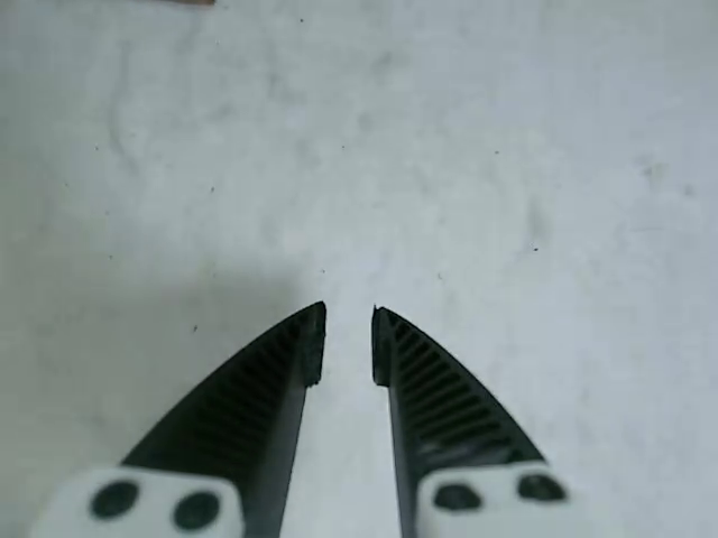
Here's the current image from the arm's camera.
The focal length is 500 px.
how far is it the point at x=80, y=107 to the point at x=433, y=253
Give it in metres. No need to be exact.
0.12 metres.

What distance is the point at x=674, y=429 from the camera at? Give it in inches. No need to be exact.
7 inches.

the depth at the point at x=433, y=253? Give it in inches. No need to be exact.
7 inches.

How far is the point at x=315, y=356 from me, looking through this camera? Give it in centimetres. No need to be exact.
12 centimetres.

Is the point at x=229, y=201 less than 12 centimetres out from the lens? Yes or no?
No.

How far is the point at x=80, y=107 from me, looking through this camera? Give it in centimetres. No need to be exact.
16 centimetres.

